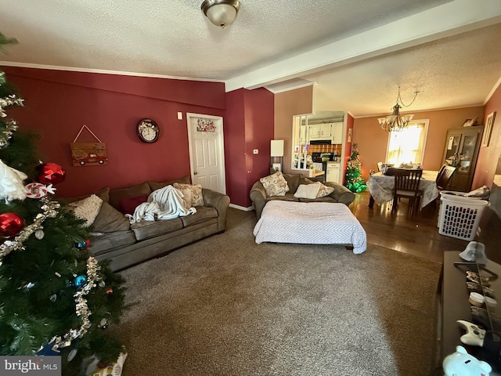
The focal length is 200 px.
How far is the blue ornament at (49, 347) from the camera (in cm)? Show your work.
Opposite edges: (36, 353), (60, 352)
Actual size ≈ 11.2 cm
Apparent size = √((60 − 36)² + (353 − 352)²) = 24 px
Distance from the camera = focal length × actual size / apparent size = 200 × 11.2 / 24 = 93.3 cm
